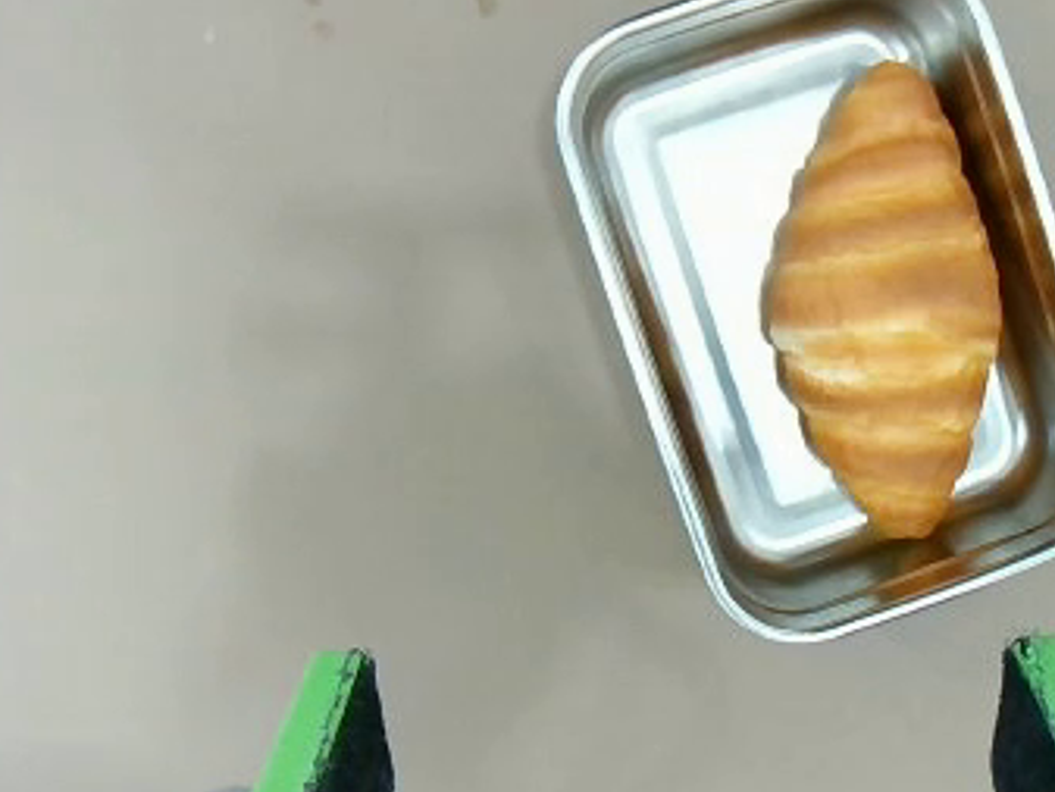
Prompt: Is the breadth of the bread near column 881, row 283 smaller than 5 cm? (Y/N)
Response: N

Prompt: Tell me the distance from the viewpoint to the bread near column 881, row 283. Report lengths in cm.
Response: 32.2

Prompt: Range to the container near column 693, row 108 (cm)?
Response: 35.6

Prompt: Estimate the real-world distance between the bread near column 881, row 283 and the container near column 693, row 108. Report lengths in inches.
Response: 3.4

